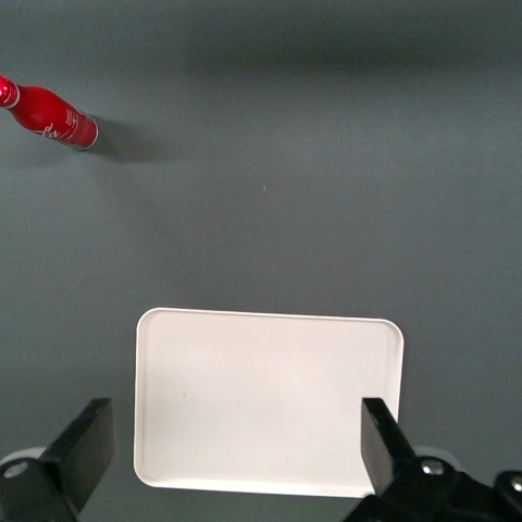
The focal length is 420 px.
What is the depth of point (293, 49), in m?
0.576
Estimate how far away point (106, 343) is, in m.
0.599
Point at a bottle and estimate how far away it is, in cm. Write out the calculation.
Location: (38, 109)
Edges: (27, 129), (49, 91)
Apparent span = sqrt((49 - 27)^2 + (129 - 91)^2) = 44 px
Physical span ≈ 4.8 cm
Depth = focal length * physical span / apparent span = 420 * 4.8 / 44 = 45.8 cm
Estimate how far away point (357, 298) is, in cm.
59.6
